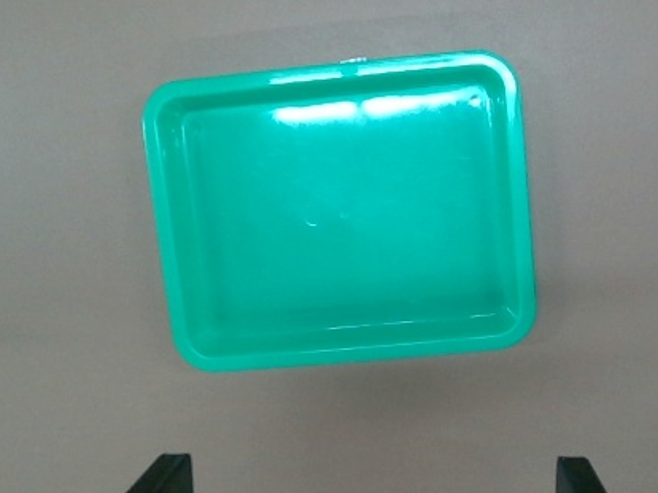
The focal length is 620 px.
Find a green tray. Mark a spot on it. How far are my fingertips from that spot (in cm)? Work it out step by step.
Where the fingertips would meet: pixel (376, 470), depth ≈ 16.4 cm
Green tray: pixel (340, 202), depth ≈ 57.1 cm
Ahead = object depth − fingertip depth = 57.1 − 16.4 = 40.7 cm
Right of the fingertips ≈ -5.8 cm
Down from the fingertips ≈ -9.4 cm
Distance = √(ahead² + right² + down²) = √(40.7² + (-5.8)² + (-9.4)²) = 42.2 cm
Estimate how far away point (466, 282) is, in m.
0.577
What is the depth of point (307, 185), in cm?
56.9
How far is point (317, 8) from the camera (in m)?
0.551
